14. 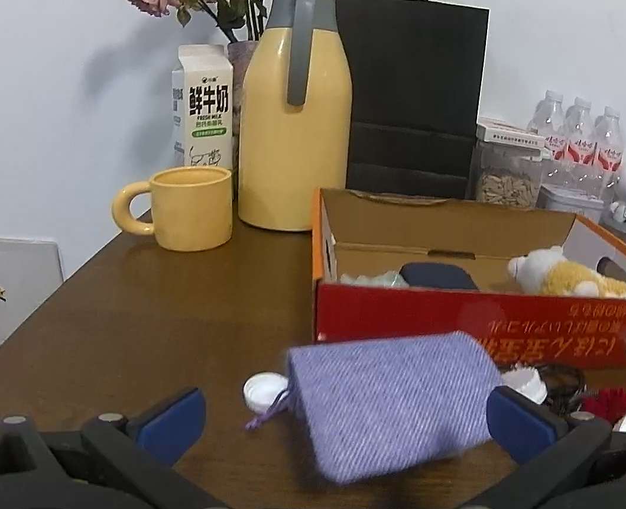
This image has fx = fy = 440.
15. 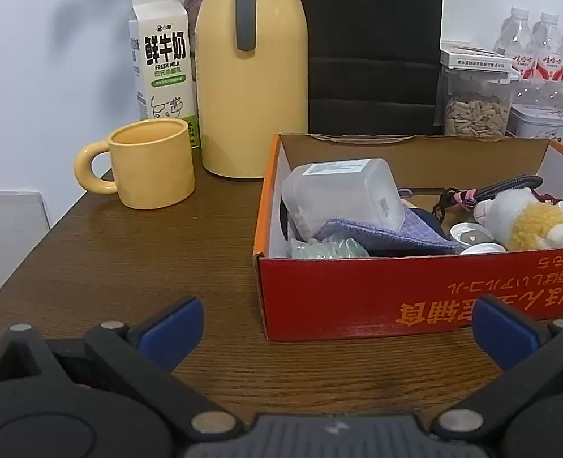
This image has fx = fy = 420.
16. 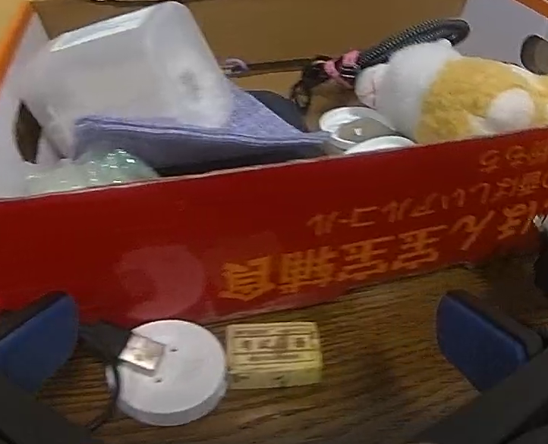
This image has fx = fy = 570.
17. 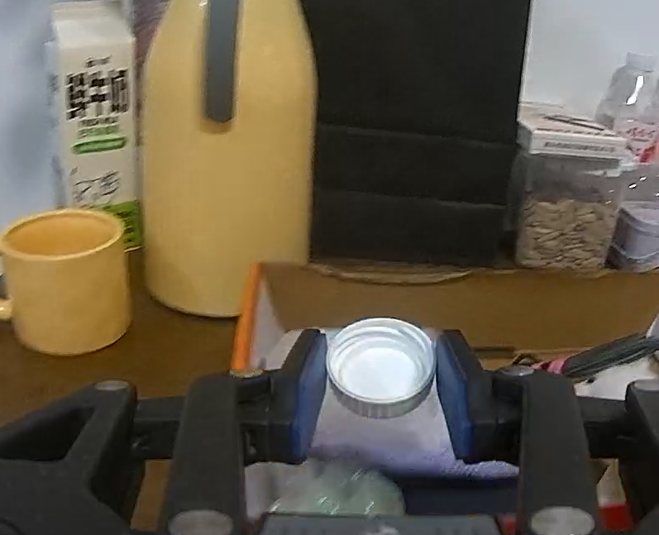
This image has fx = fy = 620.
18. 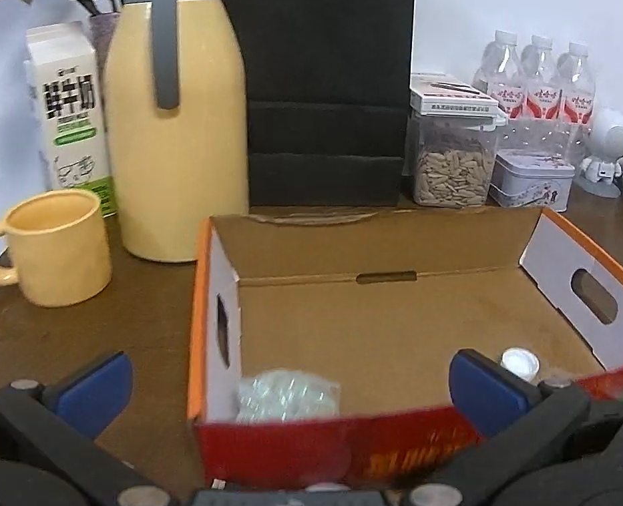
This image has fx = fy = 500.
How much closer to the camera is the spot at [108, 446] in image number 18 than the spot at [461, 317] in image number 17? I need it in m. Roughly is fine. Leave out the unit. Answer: 0.16
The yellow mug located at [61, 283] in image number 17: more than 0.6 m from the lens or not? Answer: No.
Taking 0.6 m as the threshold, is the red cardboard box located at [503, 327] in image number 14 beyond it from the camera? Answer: No.
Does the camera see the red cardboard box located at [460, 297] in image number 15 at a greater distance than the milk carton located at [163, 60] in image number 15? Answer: No.
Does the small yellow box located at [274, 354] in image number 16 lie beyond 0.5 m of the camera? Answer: No.
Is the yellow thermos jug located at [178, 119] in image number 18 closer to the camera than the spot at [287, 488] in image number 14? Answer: No.
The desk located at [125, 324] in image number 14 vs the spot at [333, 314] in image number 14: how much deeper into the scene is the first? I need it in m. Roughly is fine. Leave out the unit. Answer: 0.06
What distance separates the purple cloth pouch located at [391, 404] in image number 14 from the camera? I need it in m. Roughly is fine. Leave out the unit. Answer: 0.18
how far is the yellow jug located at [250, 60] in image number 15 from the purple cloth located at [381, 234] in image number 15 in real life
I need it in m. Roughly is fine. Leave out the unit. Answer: 0.26
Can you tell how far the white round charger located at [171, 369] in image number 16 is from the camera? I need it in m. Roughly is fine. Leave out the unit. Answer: 0.18
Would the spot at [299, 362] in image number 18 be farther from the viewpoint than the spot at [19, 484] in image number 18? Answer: Yes.
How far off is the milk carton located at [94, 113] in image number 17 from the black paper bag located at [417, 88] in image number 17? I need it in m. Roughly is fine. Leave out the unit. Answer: 0.29
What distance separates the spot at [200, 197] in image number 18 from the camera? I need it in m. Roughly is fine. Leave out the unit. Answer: 0.45
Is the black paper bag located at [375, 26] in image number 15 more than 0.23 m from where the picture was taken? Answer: Yes.
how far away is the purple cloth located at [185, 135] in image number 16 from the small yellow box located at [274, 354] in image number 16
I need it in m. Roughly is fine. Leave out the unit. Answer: 0.08
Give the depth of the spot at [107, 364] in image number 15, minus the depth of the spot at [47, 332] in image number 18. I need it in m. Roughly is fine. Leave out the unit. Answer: -0.29
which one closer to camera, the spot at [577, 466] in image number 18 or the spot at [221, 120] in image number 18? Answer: spot at [577, 466] in image number 18
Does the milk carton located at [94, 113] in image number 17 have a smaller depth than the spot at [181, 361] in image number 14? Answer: No.
